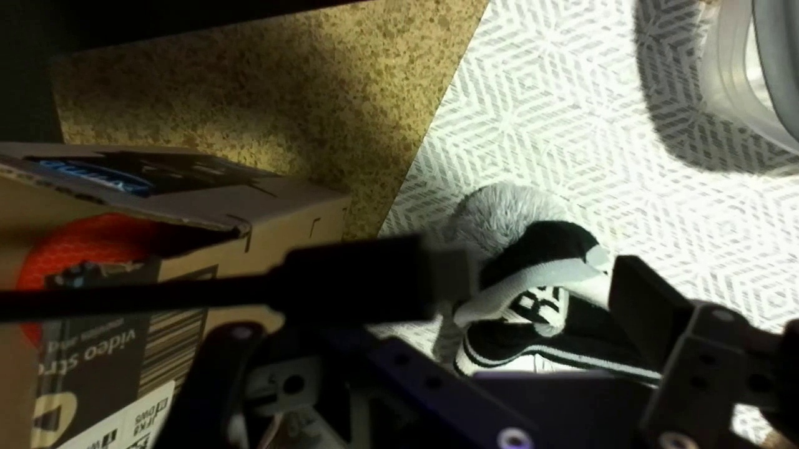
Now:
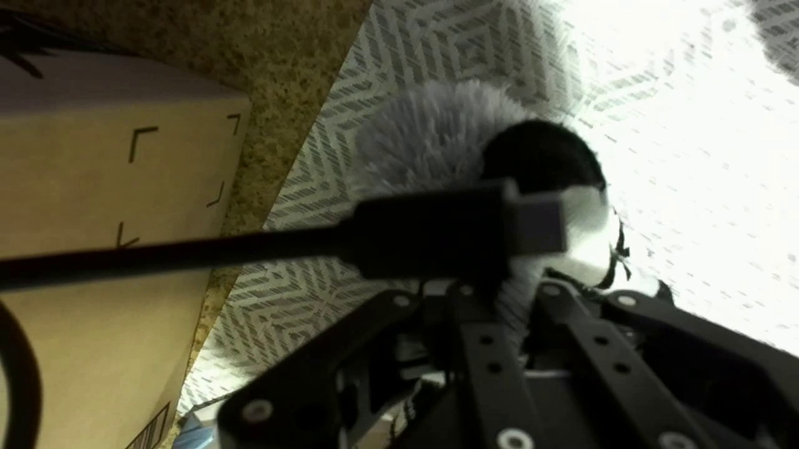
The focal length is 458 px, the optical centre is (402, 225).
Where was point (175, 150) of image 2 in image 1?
[321, 230]
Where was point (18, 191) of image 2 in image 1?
[279, 252]
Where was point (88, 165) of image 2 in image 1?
[296, 239]
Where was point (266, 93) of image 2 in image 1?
[358, 193]
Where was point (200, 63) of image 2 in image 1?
[316, 177]
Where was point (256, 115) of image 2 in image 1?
[352, 207]
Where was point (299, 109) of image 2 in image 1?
[380, 201]
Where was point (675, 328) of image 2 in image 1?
on the gripper
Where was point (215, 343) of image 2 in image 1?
hidden
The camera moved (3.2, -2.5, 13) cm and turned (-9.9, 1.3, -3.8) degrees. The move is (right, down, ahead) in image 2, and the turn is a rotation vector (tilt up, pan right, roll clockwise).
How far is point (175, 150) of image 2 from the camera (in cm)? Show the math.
In image 1: (321, 230)
Lens distortion: small
Corrected for the turn = (321, 230) rotated by (9.9, -1.3, 3.8) degrees = (311, 144)
Parallax in x = 311 - 175 = 136 px
Pixels from centre = 311 - 402 = -91 px
Depth = (focal length * move right - pixels from centre * move ahead) / parallax = (458 * 3.2 - (-91) * 13) / 136 = (1465.6 - (-1183)) / 136 = 2648.6 / 136 = 19.5 cm
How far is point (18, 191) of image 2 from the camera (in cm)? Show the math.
In image 1: (279, 252)
Lens distortion: small
Corrected for the turn = (279, 252) rotated by (9.9, -1.3, 3.8) degrees = (268, 164)
Parallax in x = 268 - 18 = 250 px
Pixels from centre = 268 - 402 = -134 px
Depth = (focal length * move right - pixels from centre * move ahead) / parallax = (458 * 3.2 - (-134) * 13) / 250 = (1465.6 - (-1742)) / 250 = 3207.6 / 250 = 12.8 cm
